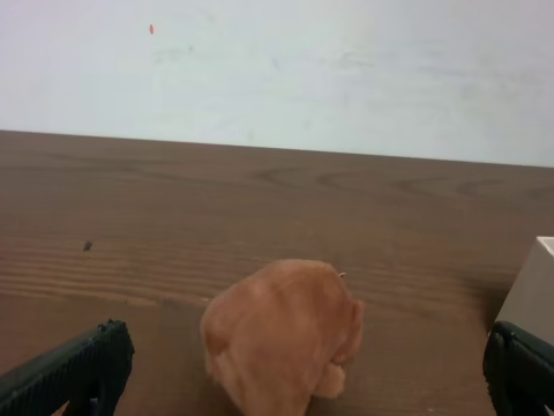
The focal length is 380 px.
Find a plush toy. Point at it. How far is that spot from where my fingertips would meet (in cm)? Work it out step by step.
Where the fingertips would meet: at (298, 341), depth ≈ 9.5 cm
Plush toy: at (281, 324), depth ≈ 21.4 cm
Ahead = object depth − fingertip depth = 21.4 − 9.5 = 11.9 cm
Right of the fingertips ≈ -1.1 cm
Down from the fingertips ≈ 3.2 cm
Distance = √(ahead² + right² + down²) = √(11.9² + (-1.1)² + 3.2²) = 12.4 cm
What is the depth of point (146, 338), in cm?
28.7
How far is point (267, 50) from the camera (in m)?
0.52
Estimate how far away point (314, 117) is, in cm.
57.0
